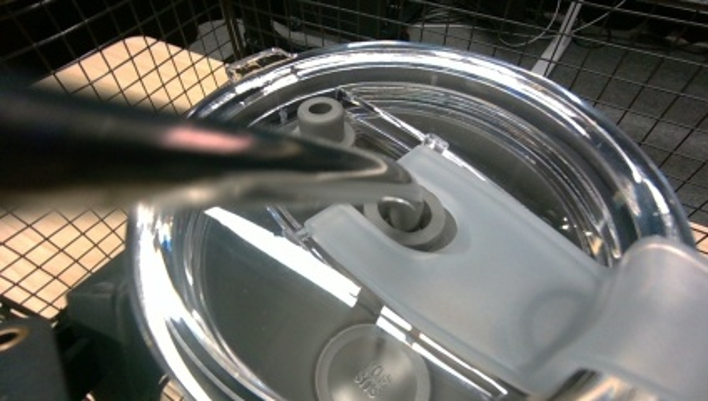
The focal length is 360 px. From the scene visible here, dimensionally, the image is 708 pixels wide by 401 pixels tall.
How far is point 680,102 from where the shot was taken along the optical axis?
53.66 inches

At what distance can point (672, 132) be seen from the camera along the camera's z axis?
1244 millimetres

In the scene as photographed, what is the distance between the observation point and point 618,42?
5.335 ft

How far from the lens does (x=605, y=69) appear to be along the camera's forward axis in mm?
1506

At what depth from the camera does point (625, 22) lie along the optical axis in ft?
5.331
